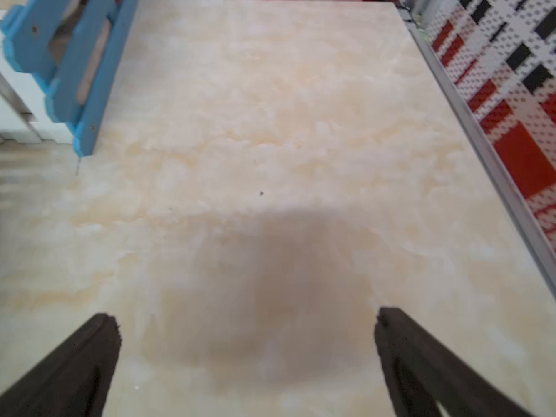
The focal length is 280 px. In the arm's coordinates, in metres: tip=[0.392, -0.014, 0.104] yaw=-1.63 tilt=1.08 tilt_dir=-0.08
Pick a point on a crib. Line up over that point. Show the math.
Crib: at (84, 58)
Going straight down, the gripper lands at: (234, 357)
Error right in the picture ≈ -0.120 m
Error up in the picture ≈ 0.176 m
Picture right, in the arm's axes = (cos(yaw), sin(yaw)) = (cos(-1.63), sin(-1.63)) = (-0.059, -0.998)
Picture up, in the arm's axes = (-sin(yaw), cos(yaw)) = (0.998, -0.059)
Move = error right × picture right + error up × picture up = -0.120 × (-0.059, -0.998) + 0.176 × (0.998, -0.059) = (0.183, 0.109) m
Target = tip + move = (0.392, -0.014) + (0.183, 0.109) = (0.575, 0.095) m
Length of the move = √(0.183² + 0.109²) = 0.213 m
Lined up to begin with (within 0.02 m)? 0.213 ≥ 0.02, so no
